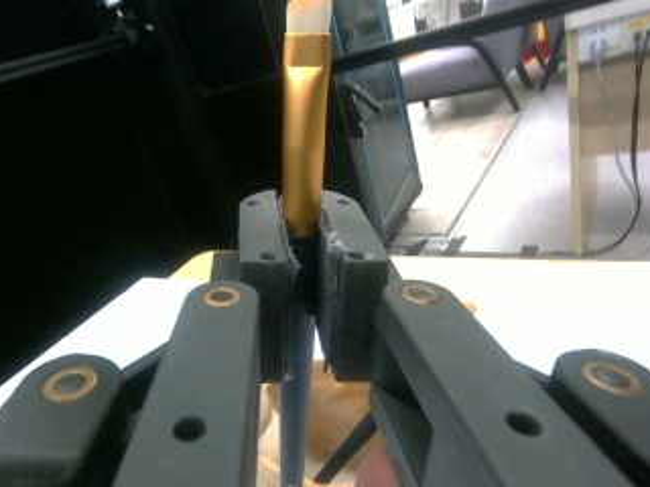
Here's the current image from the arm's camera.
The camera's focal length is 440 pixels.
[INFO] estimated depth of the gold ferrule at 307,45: 0.10m
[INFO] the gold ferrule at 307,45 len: 0.05m
